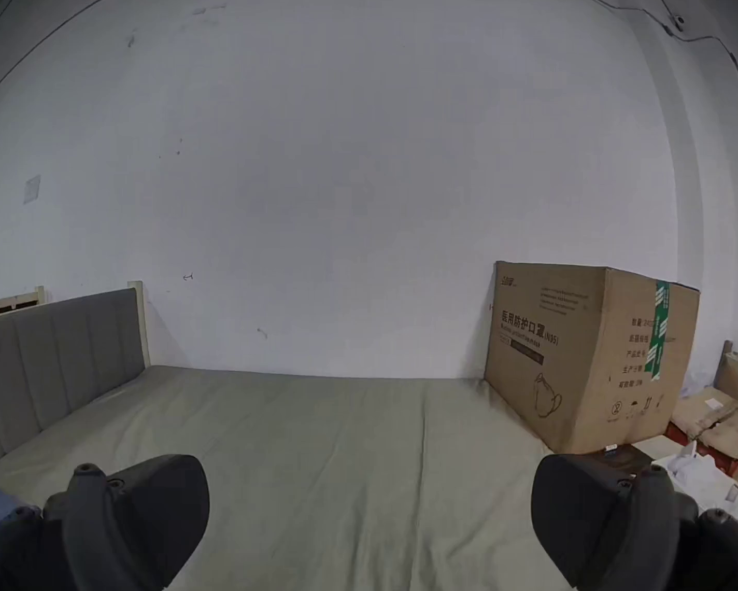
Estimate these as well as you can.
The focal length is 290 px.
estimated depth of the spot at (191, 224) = 1050 mm
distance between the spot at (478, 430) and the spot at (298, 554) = 587 mm
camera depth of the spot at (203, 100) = 984 mm
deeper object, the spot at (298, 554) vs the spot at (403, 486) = the spot at (403, 486)
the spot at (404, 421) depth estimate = 791 mm
